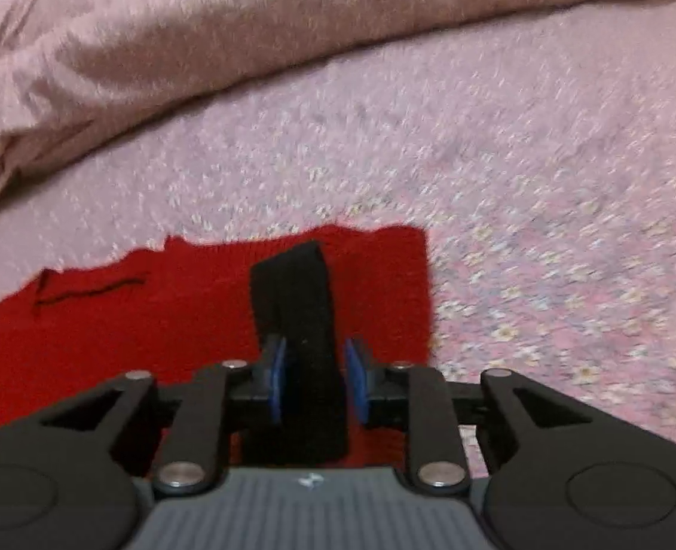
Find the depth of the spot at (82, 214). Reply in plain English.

Estimated at 399 millimetres.

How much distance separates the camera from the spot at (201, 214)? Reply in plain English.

Around 339 millimetres.

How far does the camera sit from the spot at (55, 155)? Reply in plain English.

Its depth is about 479 millimetres.

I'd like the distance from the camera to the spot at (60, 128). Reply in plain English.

The depth is 457 millimetres.

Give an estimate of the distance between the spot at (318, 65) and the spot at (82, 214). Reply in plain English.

Straight line: 309 millimetres.

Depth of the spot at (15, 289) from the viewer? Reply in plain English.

Maybe 350 millimetres.

